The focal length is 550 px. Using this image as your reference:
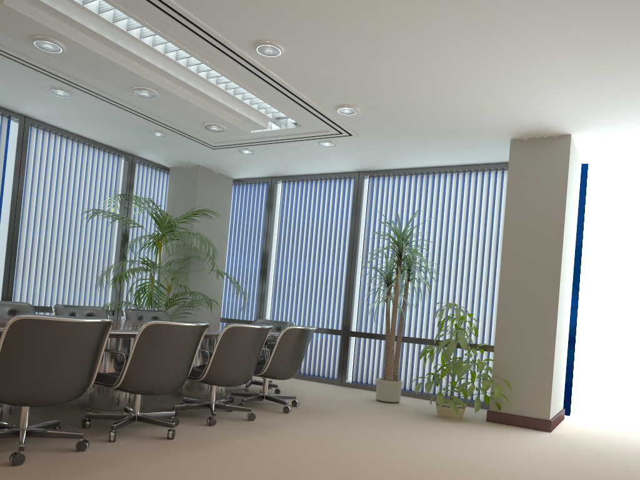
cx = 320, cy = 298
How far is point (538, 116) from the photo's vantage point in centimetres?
525

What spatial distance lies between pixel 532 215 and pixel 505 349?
4.73ft

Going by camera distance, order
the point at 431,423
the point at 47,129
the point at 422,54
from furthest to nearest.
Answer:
the point at 47,129
the point at 431,423
the point at 422,54

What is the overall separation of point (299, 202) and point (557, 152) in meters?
3.89

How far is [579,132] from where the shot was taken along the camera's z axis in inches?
219

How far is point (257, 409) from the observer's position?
17.9 feet

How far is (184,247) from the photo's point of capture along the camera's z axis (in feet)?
25.3

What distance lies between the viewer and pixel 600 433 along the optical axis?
226 inches

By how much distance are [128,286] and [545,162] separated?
19.2ft

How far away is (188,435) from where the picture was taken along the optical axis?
13.6ft

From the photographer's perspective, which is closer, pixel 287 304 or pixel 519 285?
pixel 519 285

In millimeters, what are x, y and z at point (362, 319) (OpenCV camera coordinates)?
(606, 289, 7807)

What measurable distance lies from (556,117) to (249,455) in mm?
4169

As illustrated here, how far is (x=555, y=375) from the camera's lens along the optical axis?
577 centimetres

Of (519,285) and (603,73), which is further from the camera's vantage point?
(519,285)

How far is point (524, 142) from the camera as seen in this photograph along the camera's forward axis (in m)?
5.87

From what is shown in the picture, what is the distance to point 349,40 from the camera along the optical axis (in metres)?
4.10

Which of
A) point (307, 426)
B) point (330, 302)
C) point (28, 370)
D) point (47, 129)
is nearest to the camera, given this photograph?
point (28, 370)

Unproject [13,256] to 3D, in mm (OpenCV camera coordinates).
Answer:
(-3651, -501, 6563)

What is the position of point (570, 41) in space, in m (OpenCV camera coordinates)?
(1.75, -1.80, 3.85)

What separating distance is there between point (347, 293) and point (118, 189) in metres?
3.61

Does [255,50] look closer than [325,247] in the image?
Yes

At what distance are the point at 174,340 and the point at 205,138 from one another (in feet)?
12.4
